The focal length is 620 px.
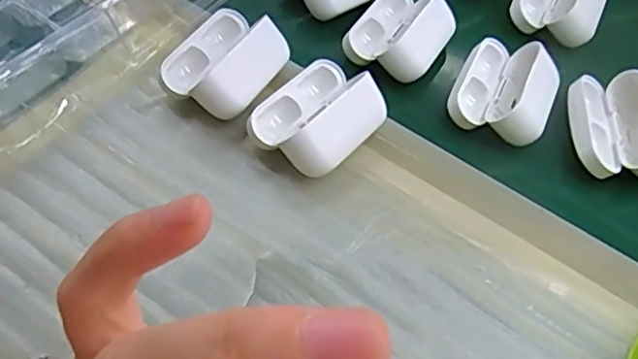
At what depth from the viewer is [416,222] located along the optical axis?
0.303 m

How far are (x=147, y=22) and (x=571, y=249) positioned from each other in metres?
0.269

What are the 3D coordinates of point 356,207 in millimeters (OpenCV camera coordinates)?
(18, 14, 306)

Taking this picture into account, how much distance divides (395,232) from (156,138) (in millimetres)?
135

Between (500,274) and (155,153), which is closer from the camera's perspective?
(500,274)

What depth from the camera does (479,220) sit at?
30.7 centimetres

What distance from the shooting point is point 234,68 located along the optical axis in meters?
0.325

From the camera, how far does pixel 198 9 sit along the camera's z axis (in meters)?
0.387

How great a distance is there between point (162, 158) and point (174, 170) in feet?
0.036

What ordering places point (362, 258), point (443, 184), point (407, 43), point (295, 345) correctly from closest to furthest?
point (295, 345) < point (362, 258) < point (443, 184) < point (407, 43)

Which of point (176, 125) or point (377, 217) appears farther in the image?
point (176, 125)

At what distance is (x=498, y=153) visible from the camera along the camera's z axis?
0.360m

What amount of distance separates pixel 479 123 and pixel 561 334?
4.75 inches

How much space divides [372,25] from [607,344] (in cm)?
21.8

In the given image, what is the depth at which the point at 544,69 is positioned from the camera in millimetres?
352

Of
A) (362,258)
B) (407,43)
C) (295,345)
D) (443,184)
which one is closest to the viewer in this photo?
(295,345)

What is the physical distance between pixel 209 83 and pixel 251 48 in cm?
3.4

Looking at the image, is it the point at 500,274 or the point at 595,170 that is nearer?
the point at 500,274

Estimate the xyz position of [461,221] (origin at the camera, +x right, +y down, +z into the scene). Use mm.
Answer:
(70, 21, 306)

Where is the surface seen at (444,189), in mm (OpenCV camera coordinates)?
(64, 5, 320)

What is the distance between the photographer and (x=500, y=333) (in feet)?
0.909

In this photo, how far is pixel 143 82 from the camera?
13.57 inches

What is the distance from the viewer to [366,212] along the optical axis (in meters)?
0.304
